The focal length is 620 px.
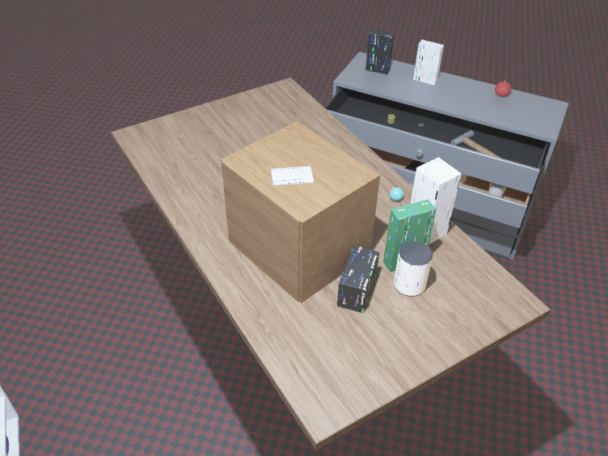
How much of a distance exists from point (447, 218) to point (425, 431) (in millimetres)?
961

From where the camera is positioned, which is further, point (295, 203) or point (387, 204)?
point (387, 204)

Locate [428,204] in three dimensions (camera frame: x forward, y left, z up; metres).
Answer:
(1.390, -0.277, 0.053)

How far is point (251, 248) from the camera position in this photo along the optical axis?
1.460 metres

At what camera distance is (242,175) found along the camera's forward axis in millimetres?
1331

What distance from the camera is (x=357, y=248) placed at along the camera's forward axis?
1417 mm

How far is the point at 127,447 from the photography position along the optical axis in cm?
209.0

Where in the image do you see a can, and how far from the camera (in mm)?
(412, 268), 1354 mm

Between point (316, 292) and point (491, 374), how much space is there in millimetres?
1181

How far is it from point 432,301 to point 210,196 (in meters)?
0.643

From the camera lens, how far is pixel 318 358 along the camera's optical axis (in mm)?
1297

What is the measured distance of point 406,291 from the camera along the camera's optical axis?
1.410 metres

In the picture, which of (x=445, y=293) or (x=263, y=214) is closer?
(x=263, y=214)

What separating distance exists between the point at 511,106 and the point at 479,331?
4.514 ft

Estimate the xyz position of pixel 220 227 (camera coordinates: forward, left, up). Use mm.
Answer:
(1574, 211, 1)

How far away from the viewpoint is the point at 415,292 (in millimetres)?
1409

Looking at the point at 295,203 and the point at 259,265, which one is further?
the point at 259,265

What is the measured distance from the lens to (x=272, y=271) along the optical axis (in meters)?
1.428

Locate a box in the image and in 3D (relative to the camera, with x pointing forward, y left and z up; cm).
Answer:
(357,279), at (135.0, -11.6, -11.1)

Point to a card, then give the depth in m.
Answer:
(292,175), 1.332 m
